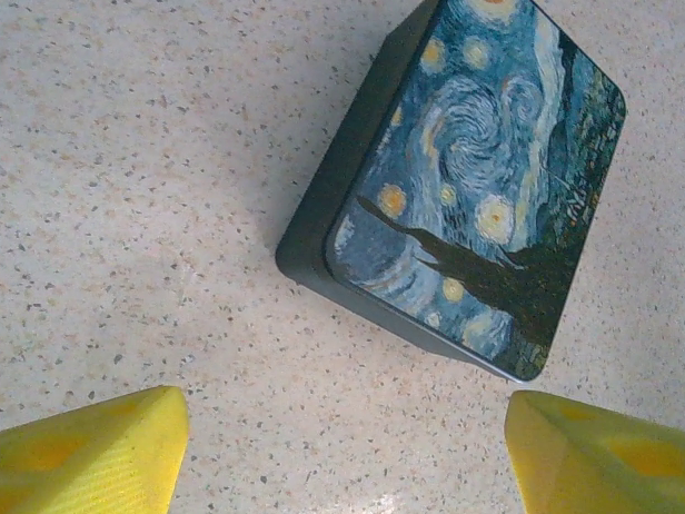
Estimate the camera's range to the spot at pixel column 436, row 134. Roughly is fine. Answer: 186 mm
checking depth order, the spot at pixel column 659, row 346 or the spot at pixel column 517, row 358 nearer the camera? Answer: The spot at pixel column 517, row 358
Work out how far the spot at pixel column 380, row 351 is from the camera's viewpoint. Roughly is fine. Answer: 256 mm
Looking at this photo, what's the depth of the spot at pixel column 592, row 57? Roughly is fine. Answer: 345 mm
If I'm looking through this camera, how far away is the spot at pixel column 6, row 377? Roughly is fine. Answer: 183 mm
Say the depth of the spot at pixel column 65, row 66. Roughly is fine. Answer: 196 mm
